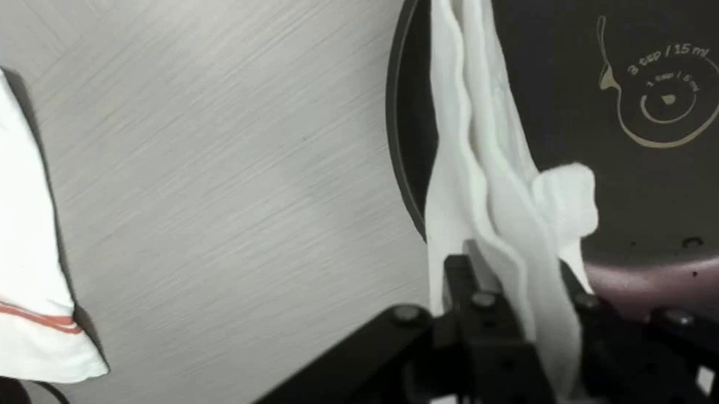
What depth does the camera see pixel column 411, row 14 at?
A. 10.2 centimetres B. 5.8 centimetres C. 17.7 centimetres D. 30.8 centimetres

D.

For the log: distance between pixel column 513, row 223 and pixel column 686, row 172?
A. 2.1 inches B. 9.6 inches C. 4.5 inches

B.

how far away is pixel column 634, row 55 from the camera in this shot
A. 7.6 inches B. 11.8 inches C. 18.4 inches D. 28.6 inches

B.

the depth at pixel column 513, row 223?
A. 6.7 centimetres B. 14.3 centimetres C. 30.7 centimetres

B.

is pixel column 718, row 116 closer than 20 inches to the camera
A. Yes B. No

A.

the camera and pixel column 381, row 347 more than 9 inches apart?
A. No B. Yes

A.

